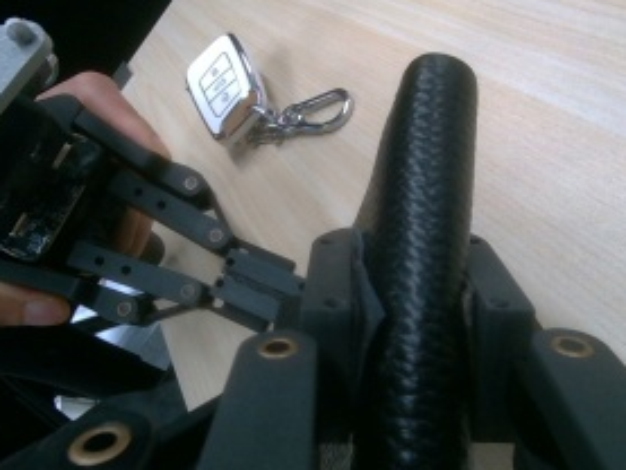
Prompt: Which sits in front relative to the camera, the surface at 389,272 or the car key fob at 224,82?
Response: The surface at 389,272.

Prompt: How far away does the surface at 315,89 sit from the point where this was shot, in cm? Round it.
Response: 26 centimetres.

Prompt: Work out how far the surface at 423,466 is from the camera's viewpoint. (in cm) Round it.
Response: 7 centimetres.

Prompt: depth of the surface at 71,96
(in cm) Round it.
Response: 19 centimetres.

